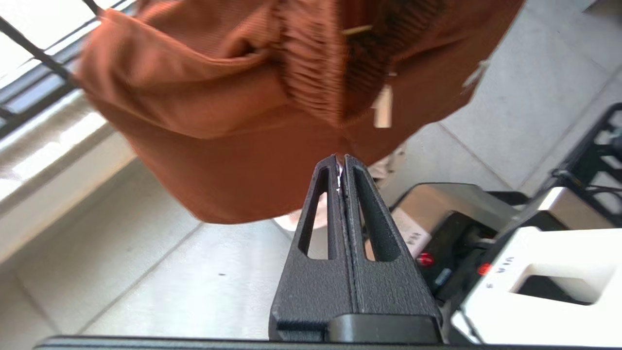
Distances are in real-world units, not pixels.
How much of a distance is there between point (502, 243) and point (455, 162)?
0.56m

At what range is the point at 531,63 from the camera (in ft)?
3.73

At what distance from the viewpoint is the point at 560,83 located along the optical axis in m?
1.12

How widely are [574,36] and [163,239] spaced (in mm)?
1616

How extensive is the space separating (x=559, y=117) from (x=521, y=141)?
182 mm

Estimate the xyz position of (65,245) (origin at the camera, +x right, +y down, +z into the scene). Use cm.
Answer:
(-72.1, 19.5, 91.6)

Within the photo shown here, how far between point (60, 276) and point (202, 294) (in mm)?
408

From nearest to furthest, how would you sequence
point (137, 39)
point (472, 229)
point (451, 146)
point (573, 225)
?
point (137, 39), point (573, 225), point (472, 229), point (451, 146)

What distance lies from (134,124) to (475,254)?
66.5 cm

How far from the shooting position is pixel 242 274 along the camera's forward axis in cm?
92.6

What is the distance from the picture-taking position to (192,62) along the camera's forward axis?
0.17m

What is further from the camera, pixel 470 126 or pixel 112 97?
pixel 470 126

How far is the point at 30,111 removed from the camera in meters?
0.65

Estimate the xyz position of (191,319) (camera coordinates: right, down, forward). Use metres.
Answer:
(-0.341, 0.400, 0.890)

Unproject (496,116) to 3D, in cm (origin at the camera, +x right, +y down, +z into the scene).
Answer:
(64.2, -21.5, 108.2)

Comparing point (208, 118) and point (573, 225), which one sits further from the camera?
point (573, 225)

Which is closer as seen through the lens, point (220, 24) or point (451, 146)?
point (220, 24)

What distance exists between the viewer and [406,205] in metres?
0.74

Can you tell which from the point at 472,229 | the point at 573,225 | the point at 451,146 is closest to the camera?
the point at 573,225

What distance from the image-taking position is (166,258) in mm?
924

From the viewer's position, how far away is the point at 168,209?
3.135ft

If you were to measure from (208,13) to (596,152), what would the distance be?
2.124ft

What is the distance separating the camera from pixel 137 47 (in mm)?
169
